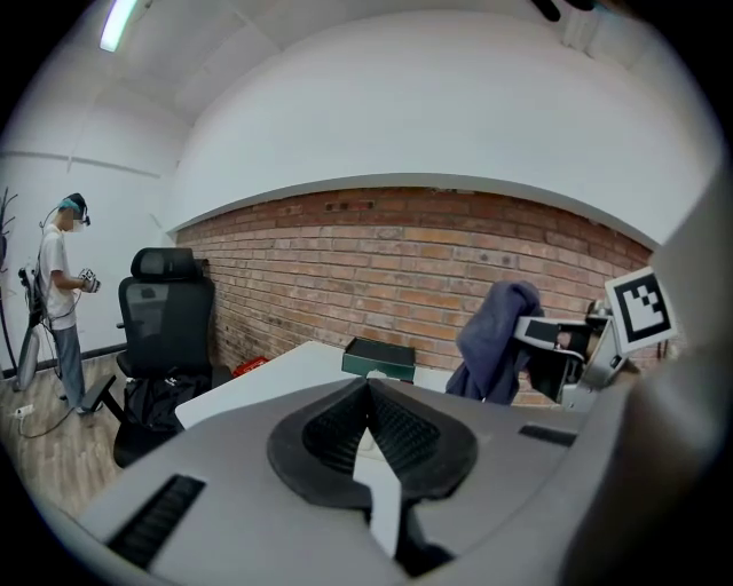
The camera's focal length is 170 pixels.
sensor-to-point <318, 176> distance	57.9 cm
point <252, 325> z-depth	96.6 cm
point <331, 167> camera distance	55.9 cm
range to point <314, 229>	76.7 cm
camera range to point <259, 268>	91.0 cm
